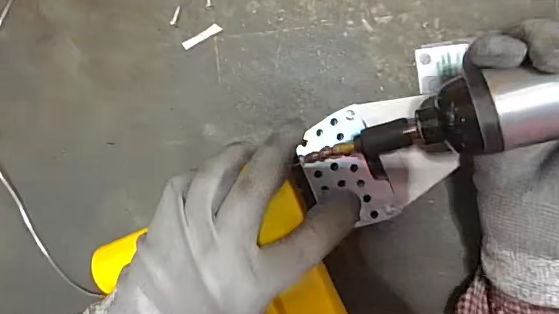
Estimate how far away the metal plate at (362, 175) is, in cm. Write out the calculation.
Edges: (303, 169), (426, 99)
Real size ≈ 8.5 cm
Size in pixels = √((426 - 303)² + (169 - 99)²) = 142 px
Focal length ≈ 440 px
Depth = focal length · real size / size in pixels = 440 · 8.5 / 142 = 26.3 cm
